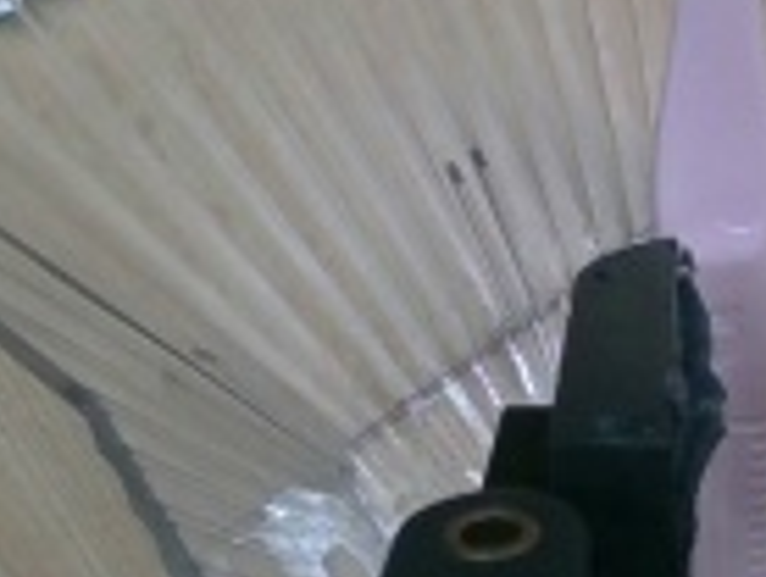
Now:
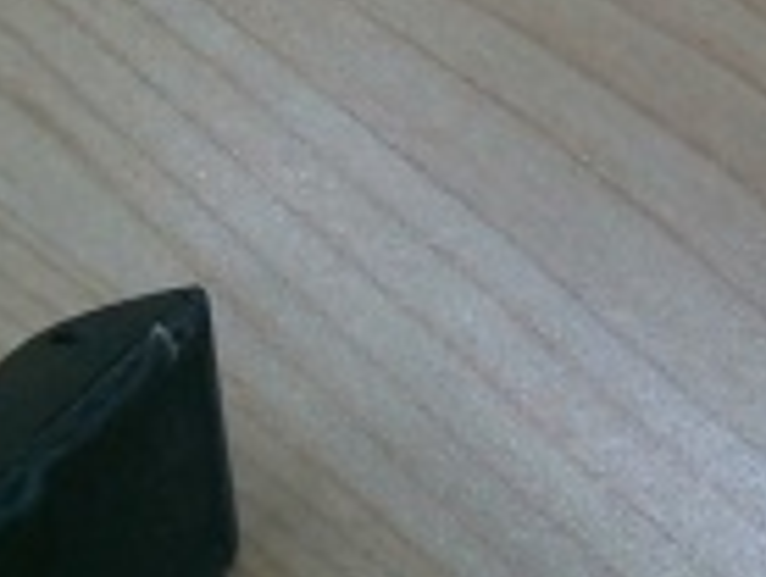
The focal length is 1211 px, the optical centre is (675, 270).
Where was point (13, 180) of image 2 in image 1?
out of view
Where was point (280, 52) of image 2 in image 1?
out of view
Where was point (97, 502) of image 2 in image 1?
on the gripper
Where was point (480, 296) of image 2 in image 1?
out of view
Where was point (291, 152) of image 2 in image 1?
out of view
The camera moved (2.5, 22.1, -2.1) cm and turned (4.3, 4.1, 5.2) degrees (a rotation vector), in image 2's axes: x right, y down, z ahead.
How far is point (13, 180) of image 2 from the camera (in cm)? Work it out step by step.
Same point in image 1: out of view, so can't triangulate
Depth ≈ 11.5 cm
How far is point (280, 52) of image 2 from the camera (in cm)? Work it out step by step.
Same point in image 1: out of view, so can't triangulate
Depth ≈ 12.2 cm
